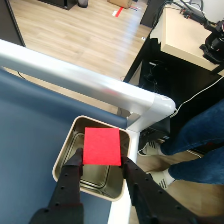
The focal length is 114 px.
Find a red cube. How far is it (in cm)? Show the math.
Pixel: (102, 145)
Edges: (101, 165), (102, 128)
Size in the image = sqrt((102 - 101)^2 + (165 - 128)^2) = 37 px
Actual size ≈ 3.7 cm
Depth = focal length * actual size / size in the image = 114 * 3.7 / 37 = 11.4 cm
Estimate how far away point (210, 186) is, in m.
0.798
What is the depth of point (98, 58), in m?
1.238
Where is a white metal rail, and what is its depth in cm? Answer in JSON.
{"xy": [66, 74], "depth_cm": 17.2}
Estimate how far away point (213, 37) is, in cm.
38.2
